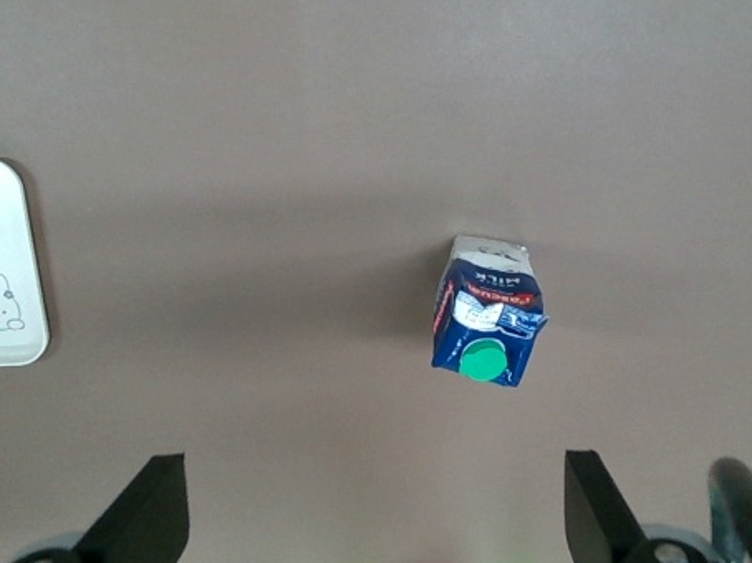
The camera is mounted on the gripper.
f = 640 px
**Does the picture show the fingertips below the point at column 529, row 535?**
no

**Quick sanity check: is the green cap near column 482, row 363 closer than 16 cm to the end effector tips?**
no

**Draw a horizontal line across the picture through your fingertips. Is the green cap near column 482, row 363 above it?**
yes

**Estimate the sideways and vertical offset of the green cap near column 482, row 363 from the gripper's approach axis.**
6.3 cm to the right and 8.0 cm down

